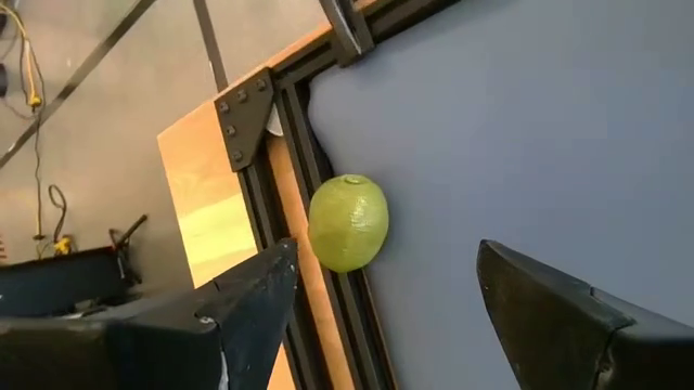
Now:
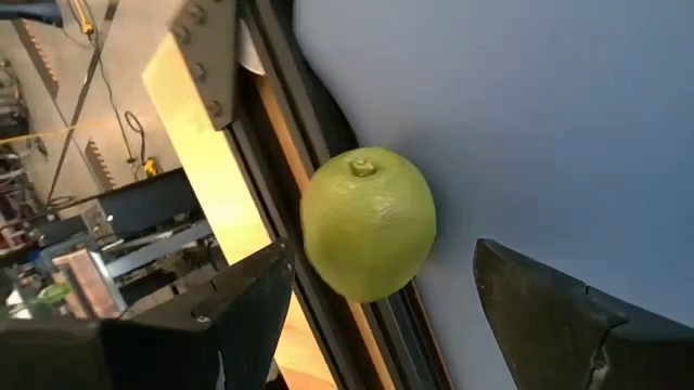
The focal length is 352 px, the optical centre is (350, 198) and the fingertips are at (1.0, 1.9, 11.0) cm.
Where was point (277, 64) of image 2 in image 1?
[294, 129]
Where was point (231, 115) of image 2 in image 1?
[250, 160]
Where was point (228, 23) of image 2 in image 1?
[265, 102]
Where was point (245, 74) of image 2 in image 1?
[265, 135]
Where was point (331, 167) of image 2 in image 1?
[328, 184]
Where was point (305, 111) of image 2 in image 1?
[308, 157]
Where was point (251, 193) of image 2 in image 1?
[249, 218]
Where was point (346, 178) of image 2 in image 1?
[338, 189]
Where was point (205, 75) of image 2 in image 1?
[236, 133]
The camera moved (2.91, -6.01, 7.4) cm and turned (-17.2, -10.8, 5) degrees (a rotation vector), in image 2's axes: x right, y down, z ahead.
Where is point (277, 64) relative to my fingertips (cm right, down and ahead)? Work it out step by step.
In image 1: (294, 129)
Lens distortion: small
Without the rotation = (294, 129) rotated by (17.2, 10.8, -5) degrees = (347, 13)
Parallax in x = 347 − 277 = 70 px
Pixels from centre = 347 − 350 = -3 px
Depth = (focal length × move right − pixels from centre × move ahead) ÷ parallax = (352 × 2.91 − (-3) × 7.4) ÷ 70 = (1024.32 − (-22.2)) ÷ 70 = 1046.52 ÷ 70 = 15.0 cm
Right of the camera = (x − centre x) × depth ÷ focal length = (277 − 350) × 15.0 ÷ 352 = -3.1 cm
Down from the camera = (y − centre y) × depth ÷ focal length = (64 − 198) × 15.0 ÷ 352 = -5.7 cm
From the fingertips = (right, down, depth) − fingertips = (-3.1, -5.7, 15.0) − (1.0, 1.9, 11.0) = (-4.1, -7.6, 4.0) cm
Would closing now pinch that exact spot? no
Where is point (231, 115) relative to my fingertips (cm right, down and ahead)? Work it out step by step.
In image 1: (250, 160)
Lens distortion: small
Without the rotation = (250, 160) rotated by (17.2, 10.8, -5) degrees = (307, 56)
Parallax in x = 307 − 231 = 76 px
Pixels from centre = 307 − 350 = -43 px
Depth = (focal length × move right − pixels from centre × move ahead) ÷ parallax = (352 × 2.91 − (-43) × 7.4) ÷ 76 = (1024.32 − (-318.2)) ÷ 76 = 1342.52 ÷ 76 = 17.7 cm
Right of the camera = (x − centre x) × depth ÷ focal length = (231 − 350) × 17.7 ÷ 352 = -6.0 cm
Down from the camera = (y − centre y) × depth ÷ focal length = (115 − 198) × 17.7 ÷ 352 = -4.2 cm
From the fingertips = (right, down, depth) − fingertips = (-6.0, -4.2, 17.7) − (1.0, 1.9, 11.0) = (-7.0, -6.1, 6.7) cm
Would closing now pinch that exact spot? no
